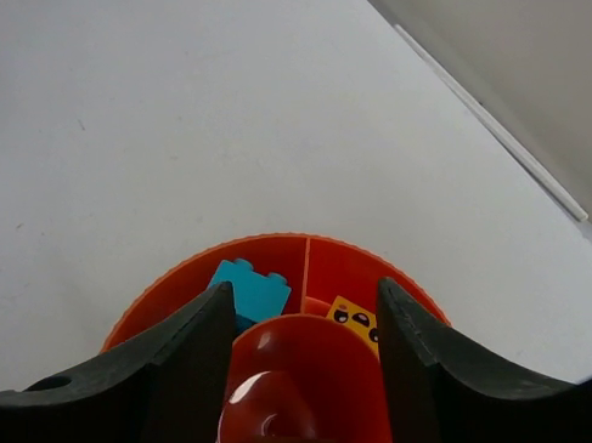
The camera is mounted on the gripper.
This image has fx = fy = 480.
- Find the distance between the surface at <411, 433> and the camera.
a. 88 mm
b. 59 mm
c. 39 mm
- a. 88 mm
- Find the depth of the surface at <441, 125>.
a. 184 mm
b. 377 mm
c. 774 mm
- b. 377 mm
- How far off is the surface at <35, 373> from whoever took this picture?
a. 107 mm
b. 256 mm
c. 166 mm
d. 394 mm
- b. 256 mm
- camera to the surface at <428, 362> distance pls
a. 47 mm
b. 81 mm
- b. 81 mm
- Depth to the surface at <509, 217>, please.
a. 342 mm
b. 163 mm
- a. 342 mm
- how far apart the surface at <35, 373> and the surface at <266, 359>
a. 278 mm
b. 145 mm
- b. 145 mm
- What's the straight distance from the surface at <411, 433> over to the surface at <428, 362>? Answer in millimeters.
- 17 mm
